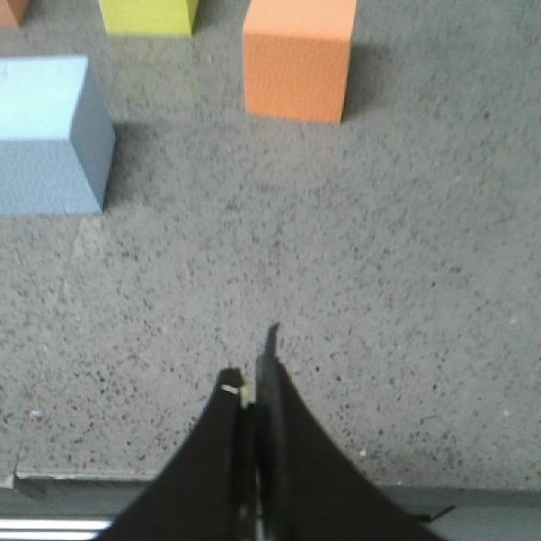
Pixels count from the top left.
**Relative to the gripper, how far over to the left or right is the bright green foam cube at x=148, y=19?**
7.2 centimeters to the left.

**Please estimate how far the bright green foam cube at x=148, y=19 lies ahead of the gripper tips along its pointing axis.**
About 32.7 centimeters.

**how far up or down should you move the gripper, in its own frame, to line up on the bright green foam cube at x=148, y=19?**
9.0 centimeters up.

